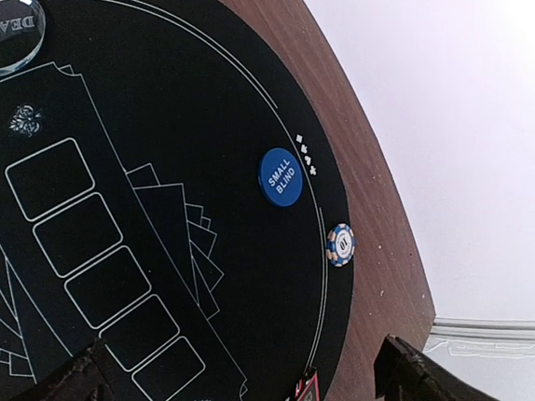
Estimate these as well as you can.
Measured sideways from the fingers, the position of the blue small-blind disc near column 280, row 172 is 0.029 m to the right.
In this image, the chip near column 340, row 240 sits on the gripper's right.
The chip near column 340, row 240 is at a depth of 0.295 m.
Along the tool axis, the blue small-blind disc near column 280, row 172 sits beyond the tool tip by 0.181 m.
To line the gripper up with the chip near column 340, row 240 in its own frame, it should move 0.093 m to the right and 0.072 m down.
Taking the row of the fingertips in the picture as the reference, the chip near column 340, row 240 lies above it.
